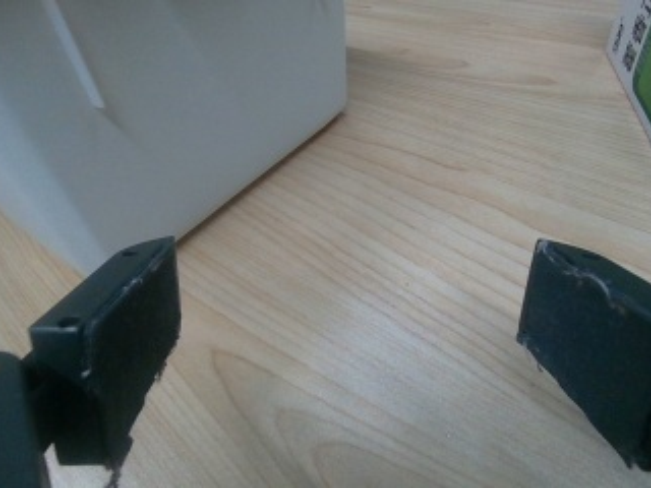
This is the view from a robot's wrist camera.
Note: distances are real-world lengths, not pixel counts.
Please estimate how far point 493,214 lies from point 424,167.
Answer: ~40 mm
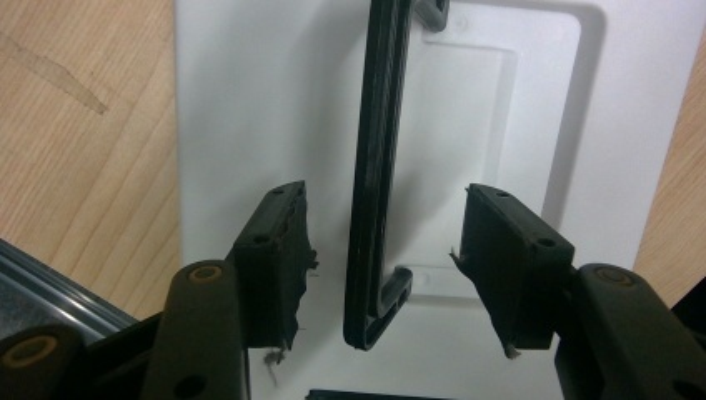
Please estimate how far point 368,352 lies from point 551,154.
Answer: ~110 mm
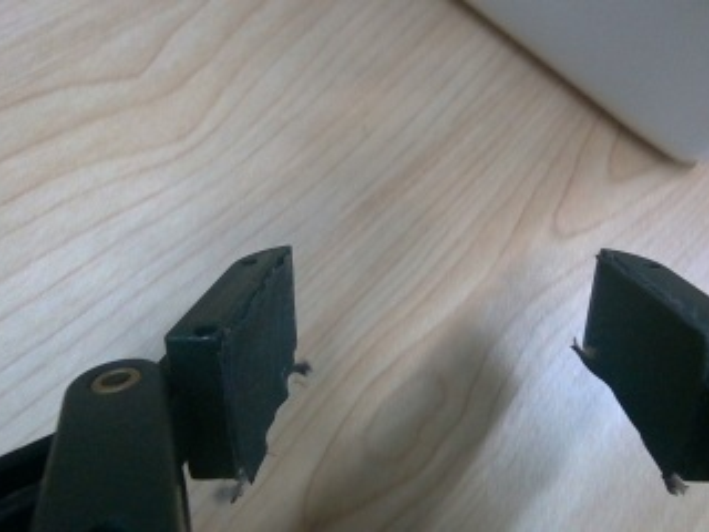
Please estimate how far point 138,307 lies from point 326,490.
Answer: ~62 mm
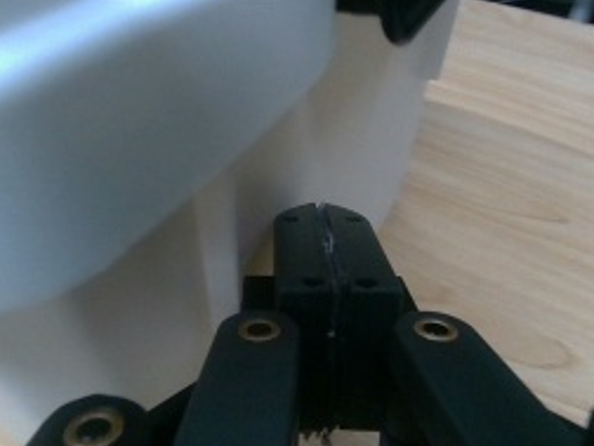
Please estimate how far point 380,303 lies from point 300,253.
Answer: ~18 mm
